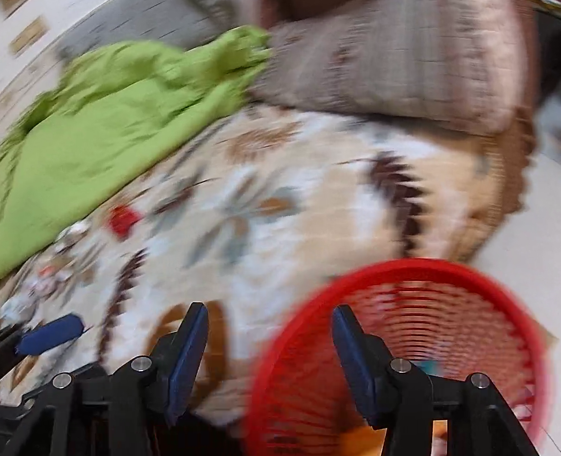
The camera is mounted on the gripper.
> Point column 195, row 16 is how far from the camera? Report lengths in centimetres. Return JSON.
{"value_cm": 74.8}
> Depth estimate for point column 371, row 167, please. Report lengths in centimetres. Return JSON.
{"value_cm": 31.7}
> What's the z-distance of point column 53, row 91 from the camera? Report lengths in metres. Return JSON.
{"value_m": 0.707}
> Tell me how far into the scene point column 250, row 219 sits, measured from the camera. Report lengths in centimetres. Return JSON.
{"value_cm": 34.1}
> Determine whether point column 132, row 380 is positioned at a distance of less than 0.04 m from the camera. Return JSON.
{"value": false}
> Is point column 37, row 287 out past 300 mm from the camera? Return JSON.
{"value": true}
